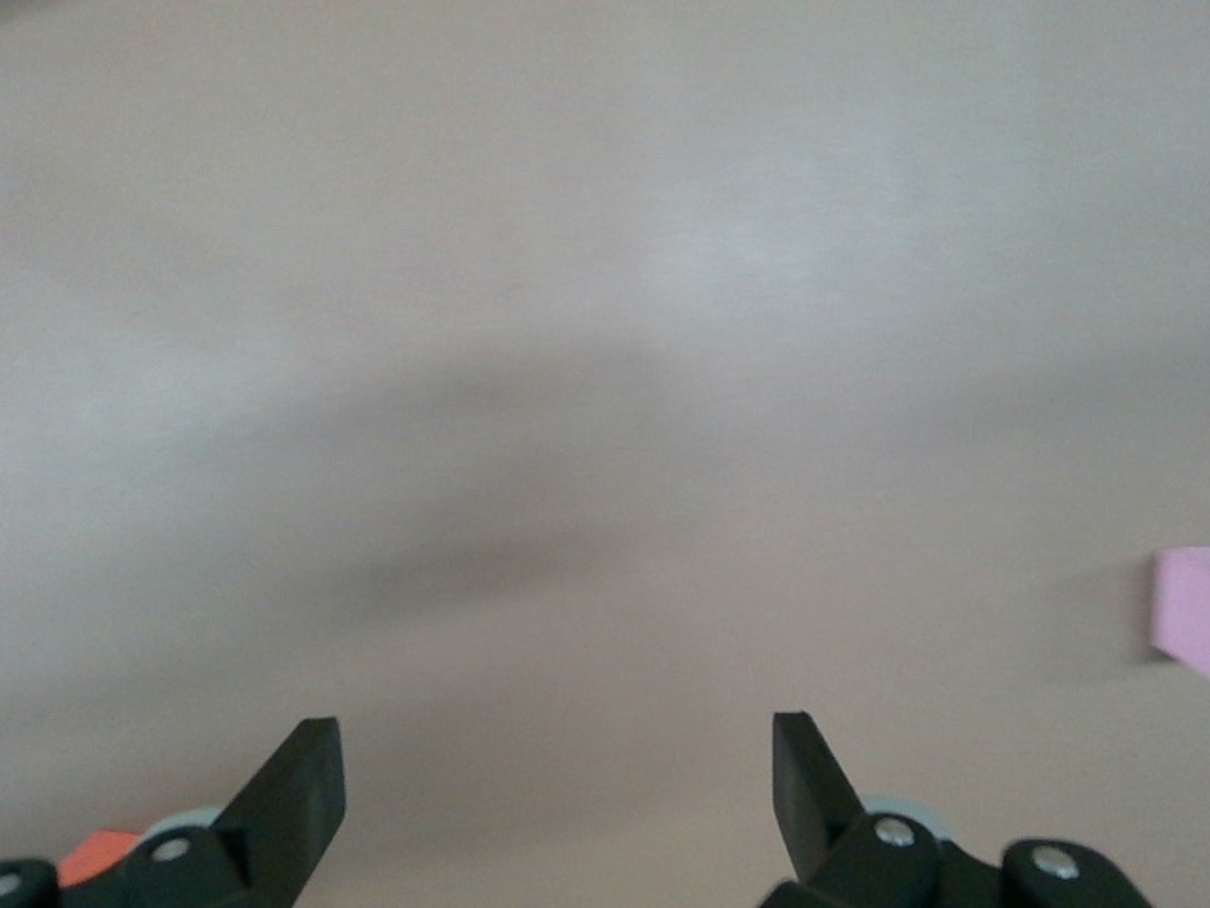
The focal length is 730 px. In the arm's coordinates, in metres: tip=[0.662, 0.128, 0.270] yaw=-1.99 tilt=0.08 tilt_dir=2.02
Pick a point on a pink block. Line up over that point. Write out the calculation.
Pink block: pixel (1182, 568)
Spot straight below the gripper: (611, 475)
Error right in the picture ≈ 0.329 m
Error up in the picture ≈ -0.053 m
Picture right, in the arm's axes = (cos(yaw), sin(yaw)) = (cos(-1.99), sin(-1.99)) = (-0.407, -0.913)
Picture up, in the arm's axes = (-sin(yaw), cos(yaw)) = (0.913, -0.407)
Move = error right * picture right + error up * picture up = 0.329 * (-0.407, -0.913) + (-0.053) * (0.913, -0.407) = (-0.182, -0.279) m
Goal = tip + move = (0.662, 0.128) + (-0.182, -0.279) = (0.480, -0.151) m
Length of the move = sqrt((-0.182)^2 + (-0.279)^2) = 0.333 m
Lined up to begin with (within 0.02 m)? 0.333 >= 0.02, so no
